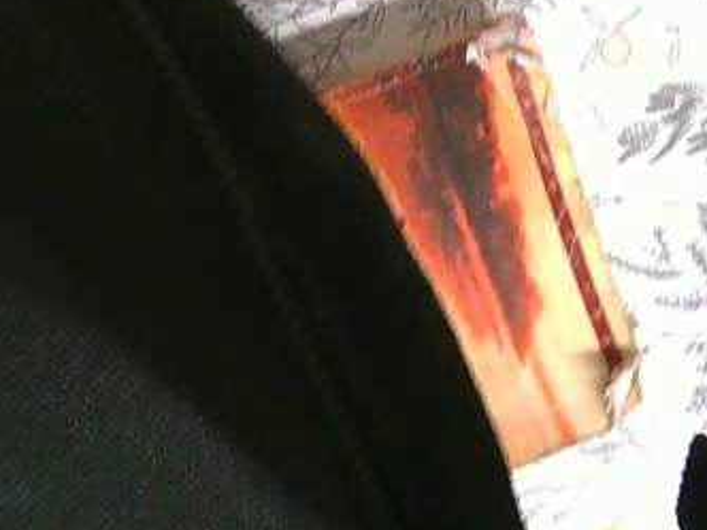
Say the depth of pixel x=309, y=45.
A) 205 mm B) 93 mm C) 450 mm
A) 205 mm
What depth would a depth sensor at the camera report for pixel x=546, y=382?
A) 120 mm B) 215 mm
B) 215 mm
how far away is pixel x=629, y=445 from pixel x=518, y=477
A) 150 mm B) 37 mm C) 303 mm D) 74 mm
B) 37 mm
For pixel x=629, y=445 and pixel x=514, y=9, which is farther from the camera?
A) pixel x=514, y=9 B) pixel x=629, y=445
B) pixel x=629, y=445
